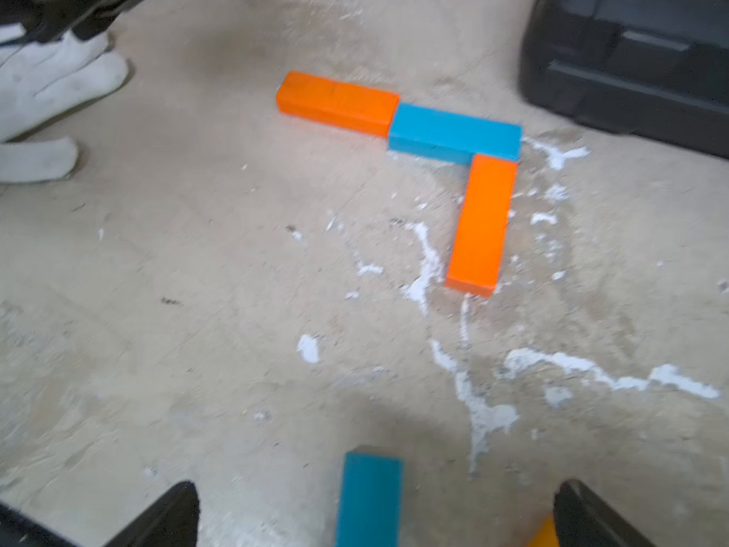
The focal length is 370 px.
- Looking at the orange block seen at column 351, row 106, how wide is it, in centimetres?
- roughly 3.1 centimetres
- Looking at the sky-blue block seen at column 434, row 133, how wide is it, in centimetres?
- roughly 3.2 centimetres
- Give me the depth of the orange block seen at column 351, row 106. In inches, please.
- Roughly 10.5 inches.
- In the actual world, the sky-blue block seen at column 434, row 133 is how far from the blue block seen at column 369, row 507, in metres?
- Somewhere around 0.218 metres.
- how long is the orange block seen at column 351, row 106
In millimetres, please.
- That's around 90 millimetres.
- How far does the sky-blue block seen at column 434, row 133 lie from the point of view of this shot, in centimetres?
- Depth: 25.3 centimetres.
